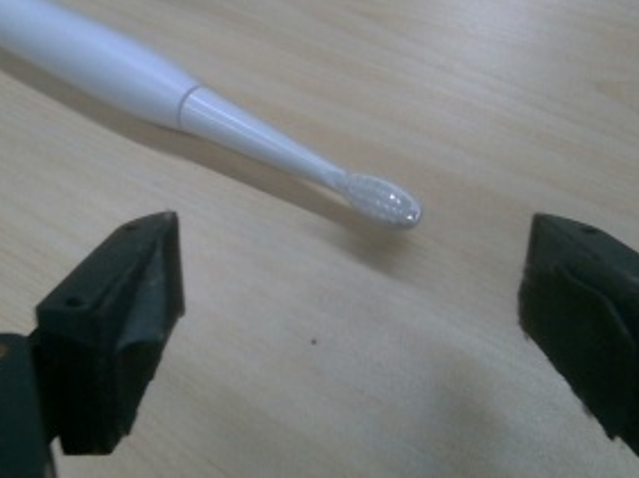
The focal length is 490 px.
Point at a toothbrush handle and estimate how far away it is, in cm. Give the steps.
Position in the image: (46, 32)
Endpoints: (33, 62), (60, 5)
Apparent span = √((60 - 33)² + (62 - 5)²) = 63 px
Real span ≈ 2.4 cm
Depth = focal length · real span / apparent span = 490 · 2.4 / 63 = 18.7 cm
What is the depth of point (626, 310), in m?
0.07
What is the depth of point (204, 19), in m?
0.21
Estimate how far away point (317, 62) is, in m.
0.19
